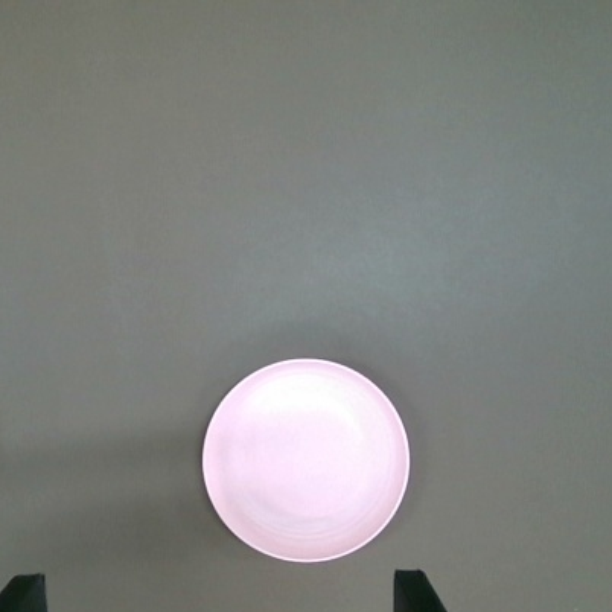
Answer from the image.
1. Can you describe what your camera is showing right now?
A round, pale pink plate sits on a plain grey surface, with the dark tips of my gripper showing at the bottom edge.
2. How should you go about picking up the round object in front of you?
I should grip it gently by its rim and keep it level as I lift.
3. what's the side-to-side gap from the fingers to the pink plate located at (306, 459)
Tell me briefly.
61 mm to the right.
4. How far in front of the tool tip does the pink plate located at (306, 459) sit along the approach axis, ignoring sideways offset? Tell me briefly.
406 mm ahead.
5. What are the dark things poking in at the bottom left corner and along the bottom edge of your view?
They look like the tips of my own gripper's fingers.
